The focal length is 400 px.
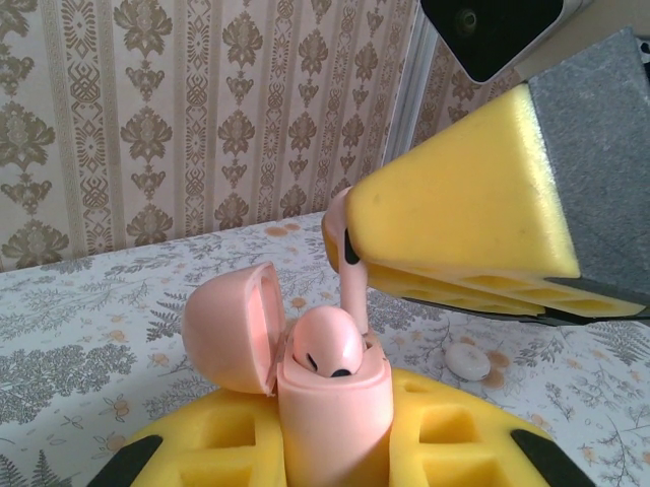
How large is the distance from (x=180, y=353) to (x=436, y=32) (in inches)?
30.61

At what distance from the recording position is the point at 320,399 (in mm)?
61

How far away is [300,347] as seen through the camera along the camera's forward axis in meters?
0.07

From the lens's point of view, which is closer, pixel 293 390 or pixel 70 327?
pixel 293 390

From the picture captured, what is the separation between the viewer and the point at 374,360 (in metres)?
0.07

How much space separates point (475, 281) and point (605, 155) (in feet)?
0.10

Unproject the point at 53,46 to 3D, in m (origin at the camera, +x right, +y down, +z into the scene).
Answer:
(-0.297, -0.214, 0.422)

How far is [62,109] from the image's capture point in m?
0.45

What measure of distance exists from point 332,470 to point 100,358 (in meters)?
0.39

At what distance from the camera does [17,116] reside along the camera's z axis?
1.393 ft

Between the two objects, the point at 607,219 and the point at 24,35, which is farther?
the point at 24,35

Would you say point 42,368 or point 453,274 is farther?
point 42,368

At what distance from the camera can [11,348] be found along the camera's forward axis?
1.209 feet

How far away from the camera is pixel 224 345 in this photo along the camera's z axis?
63mm

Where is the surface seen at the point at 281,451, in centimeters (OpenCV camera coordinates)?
(-0.7, 3.2, 6.0)

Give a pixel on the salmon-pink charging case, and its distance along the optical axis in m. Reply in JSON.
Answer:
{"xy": [330, 406], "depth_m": 0.061}

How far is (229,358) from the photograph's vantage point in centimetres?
6.3

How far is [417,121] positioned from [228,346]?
0.91 metres
